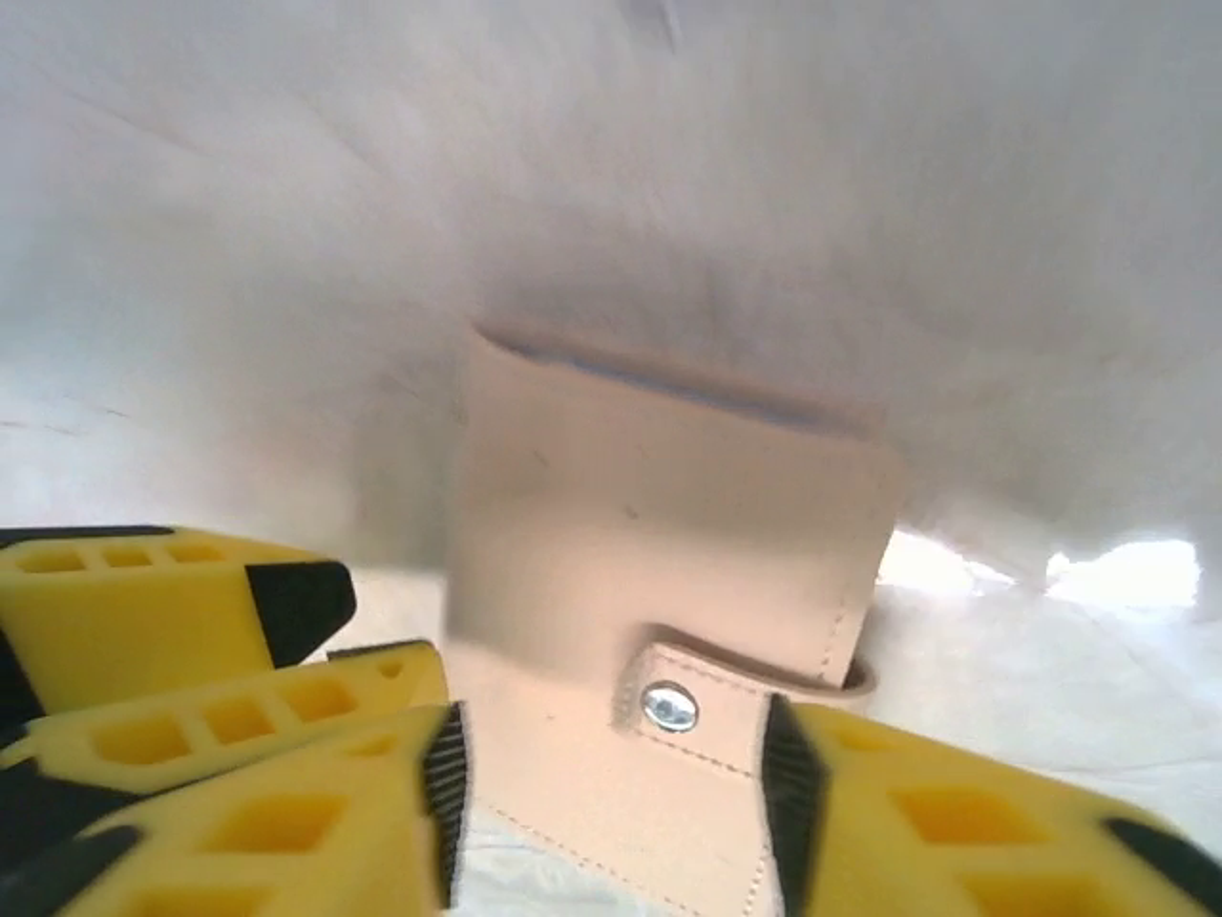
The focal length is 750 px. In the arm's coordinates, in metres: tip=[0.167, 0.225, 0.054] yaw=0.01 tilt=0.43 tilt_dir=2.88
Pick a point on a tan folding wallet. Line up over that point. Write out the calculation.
Tan folding wallet: at (669, 530)
Going straight down, the gripper lands at: (706, 594)
Offset right in the image ~ -0.007 m
Offset up in the image ~ 0.010 m
Image right, in the arm's axes = (cos(yaw), sin(yaw)) = (cos(0.01), sin(0.01)) = (1.000, 0.010)
Image up, in the arm's axes = (-sin(yaw), cos(yaw)) = (-0.010, 1.000)
Move = offset right * image right + offset up * image up = -0.007 * (1.000, 0.010) + 0.010 * (-0.010, 1.000) = (-0.007, 0.010) m
New position = tip + move = (0.167, 0.225) + (-0.007, 0.010) = (0.160, 0.235) m
Distance to move = sqrt((-0.007)**2 + 0.010**2) = 0.012 m
Already lined up (within 0.02 m)? 0.012 < 0.02, so yes
